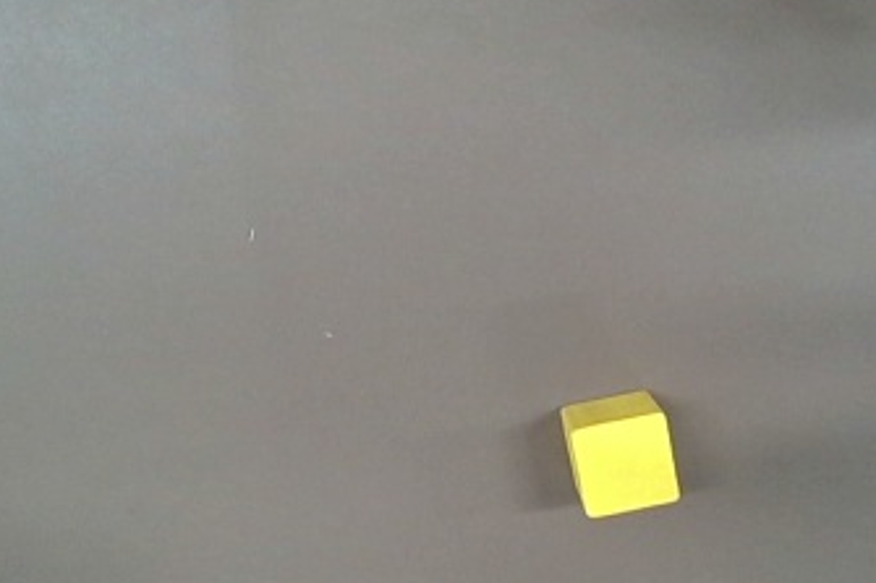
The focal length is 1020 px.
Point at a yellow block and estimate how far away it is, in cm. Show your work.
Pixel: (621, 456)
Opposite edges: (609, 399), (633, 512)
Span in the image = sqrt((633 - 609)^2 + (512 - 399)^2) = 116 px
Physical span ≈ 6.1 cm
Depth = focal length * physical span / span in the image = 1020 * 6.1 / 116 = 53.6 cm
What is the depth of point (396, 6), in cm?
52.0
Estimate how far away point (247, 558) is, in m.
0.583
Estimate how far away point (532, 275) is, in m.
0.549
